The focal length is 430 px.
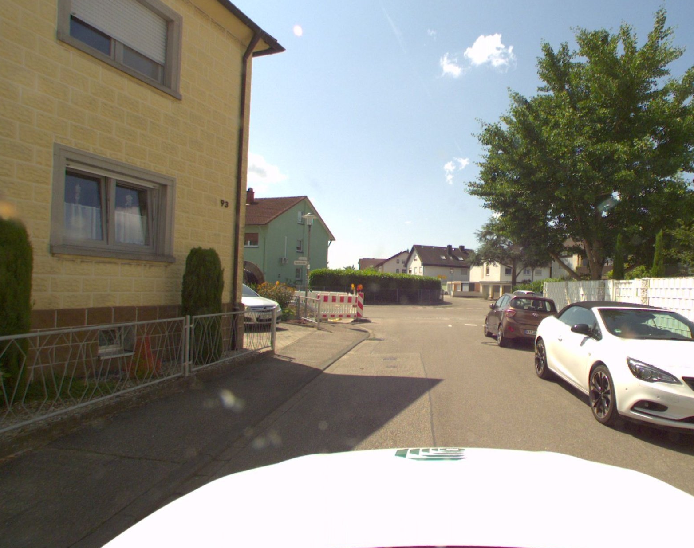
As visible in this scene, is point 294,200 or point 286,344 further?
point 294,200

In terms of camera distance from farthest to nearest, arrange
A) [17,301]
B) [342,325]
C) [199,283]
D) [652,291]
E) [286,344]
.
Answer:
1. [342,325]
2. [286,344]
3. [652,291]
4. [199,283]
5. [17,301]

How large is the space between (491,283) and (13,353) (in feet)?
208

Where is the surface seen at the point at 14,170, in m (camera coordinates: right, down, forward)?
(-4.05, -1.27, 6.29)

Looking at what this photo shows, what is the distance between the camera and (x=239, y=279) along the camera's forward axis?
9.82 metres

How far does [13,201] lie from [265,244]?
3295cm

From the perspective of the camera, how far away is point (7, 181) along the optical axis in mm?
6239

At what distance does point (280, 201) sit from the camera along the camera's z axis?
143 feet

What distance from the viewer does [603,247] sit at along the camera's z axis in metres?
16.3

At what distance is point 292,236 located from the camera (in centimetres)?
4205

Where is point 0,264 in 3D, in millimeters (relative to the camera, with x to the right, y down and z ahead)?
(-3624, -84, 5410)

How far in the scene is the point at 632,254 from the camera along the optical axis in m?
13.5

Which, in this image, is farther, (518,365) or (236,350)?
(236,350)

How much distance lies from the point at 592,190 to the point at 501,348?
5.93 m

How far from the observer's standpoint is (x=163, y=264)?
8.21m

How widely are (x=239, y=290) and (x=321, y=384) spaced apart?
3.64 meters

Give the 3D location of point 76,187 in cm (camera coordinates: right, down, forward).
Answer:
(-392, -127, 736)

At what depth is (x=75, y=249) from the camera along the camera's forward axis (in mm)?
6891

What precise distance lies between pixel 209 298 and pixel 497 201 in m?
12.1

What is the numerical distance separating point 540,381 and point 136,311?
6.84m

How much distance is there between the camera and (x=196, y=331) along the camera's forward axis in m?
7.96

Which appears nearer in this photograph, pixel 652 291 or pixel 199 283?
pixel 199 283

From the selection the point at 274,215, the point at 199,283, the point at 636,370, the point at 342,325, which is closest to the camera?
the point at 636,370
